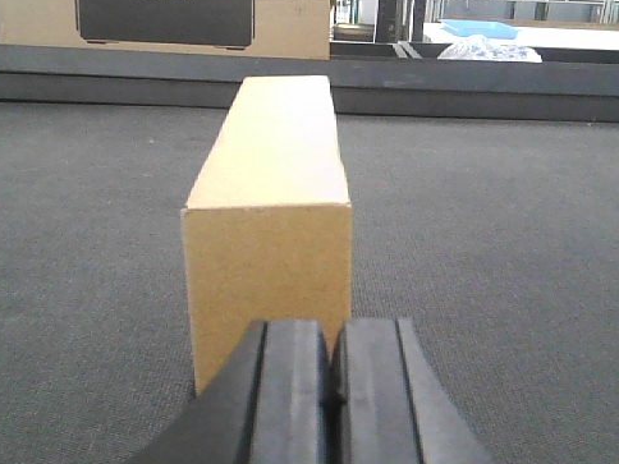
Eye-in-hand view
Report the point-to-point distance between the package at 271,223 and point 449,279. Answer in centimetres. 29.2 cm
Would you say point 159,96 is behind the package at 271,223, depth-wise, from the camera's view? True or false? True
What's the z-distance of point 417,290 from the camera, in centimetres? 45.3 cm
Which of these is closer to the viewer: point 379,295 or point 397,380? Point 397,380
I'd like to know how much farther the grey bench at 564,272 is than point 542,385 from where the camera is. Answer in centimetres. 12.3 cm
Please compute the straight-line distance between the grey bench at 564,272 and point 417,290. Answer in centimetres. 12.4 cm
depth from camera for point 449,279
Answer in centimetres. 47.0 cm
